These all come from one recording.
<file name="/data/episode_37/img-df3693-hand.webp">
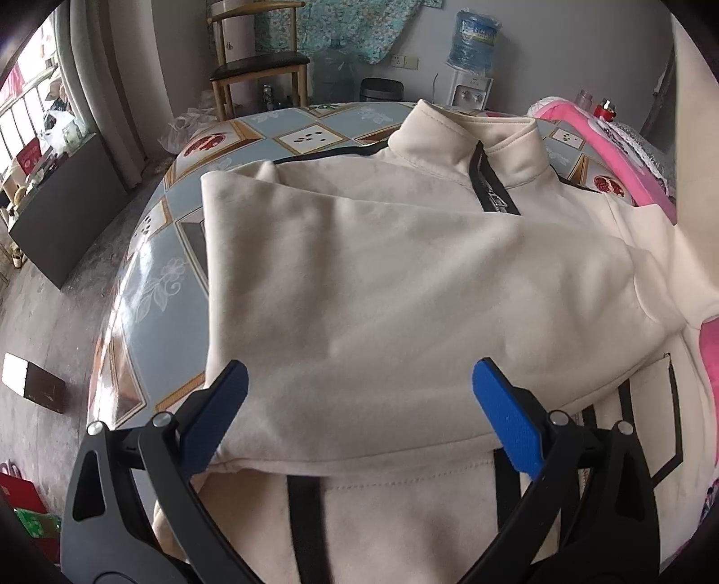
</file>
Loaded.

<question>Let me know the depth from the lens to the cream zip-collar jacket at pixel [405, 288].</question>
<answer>0.159 m</answer>
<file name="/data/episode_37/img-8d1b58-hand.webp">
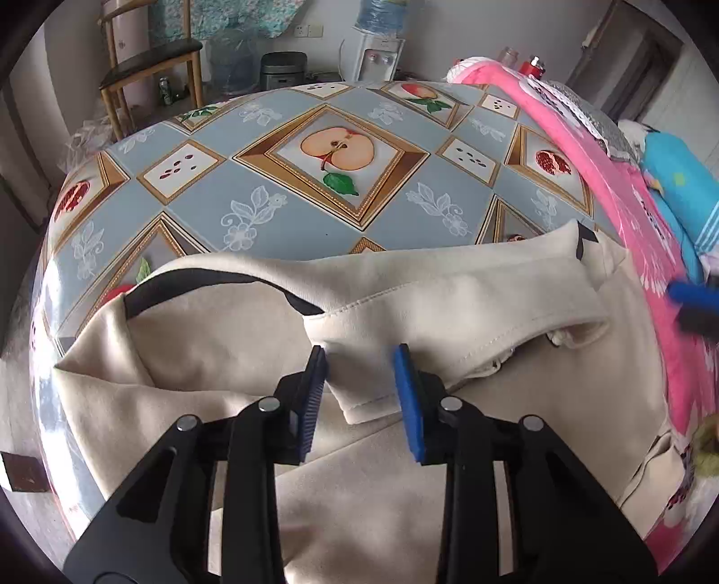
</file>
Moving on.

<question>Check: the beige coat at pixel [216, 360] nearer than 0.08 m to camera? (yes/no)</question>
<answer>no</answer>
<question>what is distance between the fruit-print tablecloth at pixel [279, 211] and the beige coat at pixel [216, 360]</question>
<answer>0.109 m</answer>
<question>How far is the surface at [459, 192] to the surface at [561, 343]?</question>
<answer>0.155 m</answer>
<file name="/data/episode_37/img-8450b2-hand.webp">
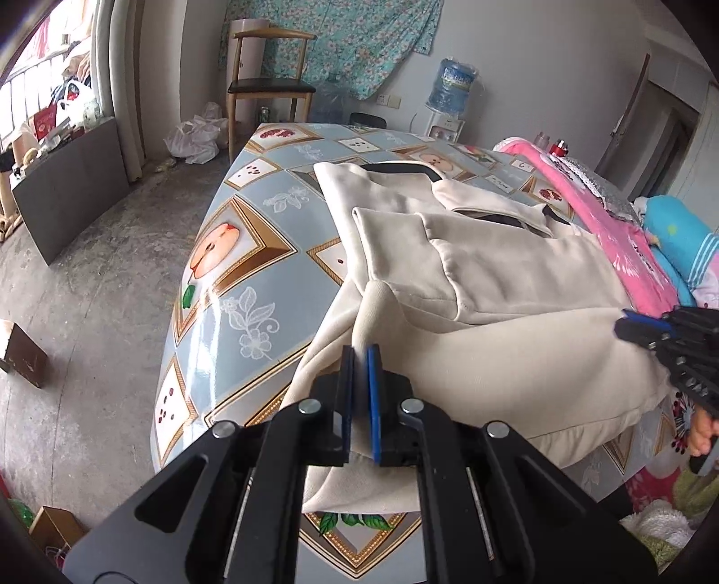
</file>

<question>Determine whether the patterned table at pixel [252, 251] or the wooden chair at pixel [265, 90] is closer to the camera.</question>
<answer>the patterned table</answer>
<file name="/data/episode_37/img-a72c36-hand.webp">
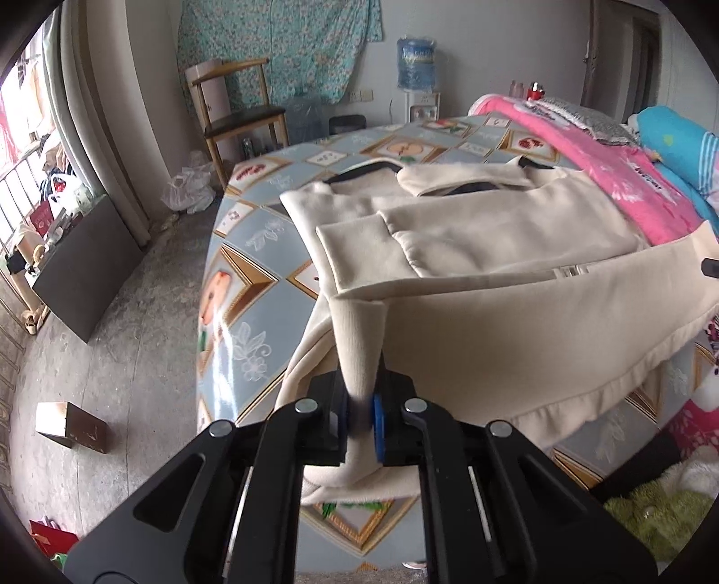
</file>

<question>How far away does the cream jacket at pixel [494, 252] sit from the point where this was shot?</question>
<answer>0.260 m</answer>
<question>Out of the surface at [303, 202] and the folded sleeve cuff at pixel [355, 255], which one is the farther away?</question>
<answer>the surface at [303, 202]</answer>
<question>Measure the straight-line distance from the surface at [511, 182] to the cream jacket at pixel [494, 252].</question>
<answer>0.149 m</answer>
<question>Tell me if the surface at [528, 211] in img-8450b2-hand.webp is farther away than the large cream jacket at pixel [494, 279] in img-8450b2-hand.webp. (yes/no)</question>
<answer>yes</answer>
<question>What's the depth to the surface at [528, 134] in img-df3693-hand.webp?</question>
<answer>0.229 m</answer>
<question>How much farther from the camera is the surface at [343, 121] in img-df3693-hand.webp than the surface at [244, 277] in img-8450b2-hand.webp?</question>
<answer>0.109 m</answer>
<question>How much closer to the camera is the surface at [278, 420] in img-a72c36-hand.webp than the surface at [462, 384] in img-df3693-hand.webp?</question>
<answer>0.064 m</answer>
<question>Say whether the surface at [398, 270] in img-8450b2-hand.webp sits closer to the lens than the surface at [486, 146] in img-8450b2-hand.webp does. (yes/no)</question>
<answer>yes</answer>
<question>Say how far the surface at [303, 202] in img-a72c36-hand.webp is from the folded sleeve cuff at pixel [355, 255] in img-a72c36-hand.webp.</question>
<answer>0.109 m</answer>
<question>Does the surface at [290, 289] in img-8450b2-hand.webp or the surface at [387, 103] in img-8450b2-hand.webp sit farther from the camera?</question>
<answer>the surface at [387, 103] in img-8450b2-hand.webp</answer>
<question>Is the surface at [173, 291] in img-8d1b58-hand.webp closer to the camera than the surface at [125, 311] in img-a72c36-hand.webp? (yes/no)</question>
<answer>yes</answer>
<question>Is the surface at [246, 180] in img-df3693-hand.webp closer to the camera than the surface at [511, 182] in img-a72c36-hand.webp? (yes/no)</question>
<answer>yes</answer>
